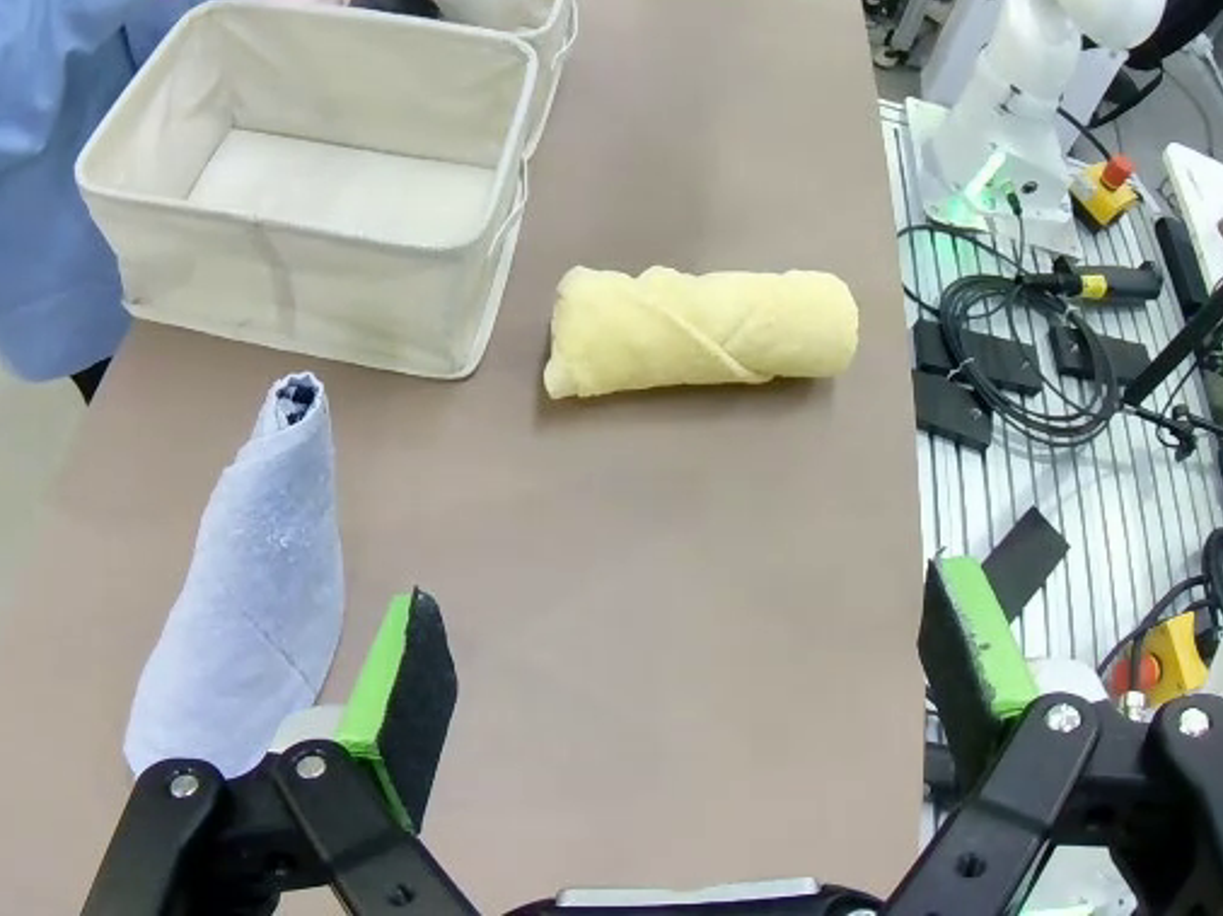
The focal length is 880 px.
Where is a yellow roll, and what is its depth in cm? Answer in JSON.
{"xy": [661, 329], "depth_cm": 57.3}
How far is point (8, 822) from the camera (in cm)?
37.7
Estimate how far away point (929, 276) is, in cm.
95.6
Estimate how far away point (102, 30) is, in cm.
51.1
